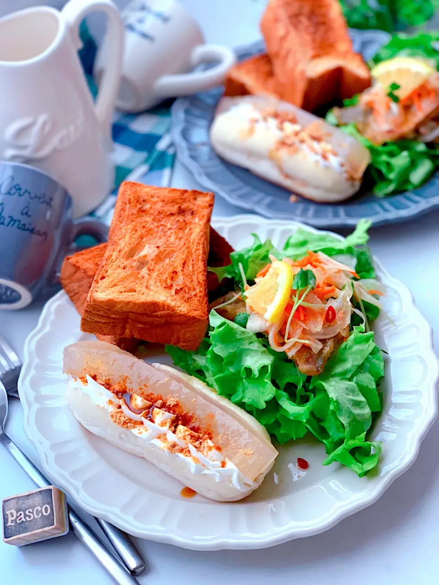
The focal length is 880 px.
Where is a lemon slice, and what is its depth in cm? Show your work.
Pixel: (271, 292)
Opposite edges: (261, 314), (285, 263)
Size in pixels = sqrt((285 - 261)**2 + (314 - 263)**2) = 56 px
Actual size ~ 3.6 cm
Depth = focal length * actual size / size in pixels = 880 * 3.6 / 56 = 56.6 cm
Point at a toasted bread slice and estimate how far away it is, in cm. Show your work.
Pixel: (153, 268)
Opposite edges: (139, 338), (169, 189)
Size in pixels = sqrt((169 - 139)**2 + (338 - 189)**2) = 152 px
Actual size ~ 10.2 cm
Depth = focal length * actual size / size in pixels = 880 * 10.2 / 152 = 59.1 cm
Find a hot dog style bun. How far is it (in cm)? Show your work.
Pixel: (167, 420)
Opposite edges: (64, 360), (264, 476)
Size in pixels = sqrt((264 - 64)**2 + (476 - 360)**2) = 231 px
Actual size ~ 14.1 cm
Depth = focal length * actual size / size in pixels = 880 * 14.1 / 231 = 53.7 cm
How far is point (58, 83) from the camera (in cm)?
63.3
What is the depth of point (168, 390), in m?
0.542
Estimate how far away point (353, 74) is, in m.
0.763
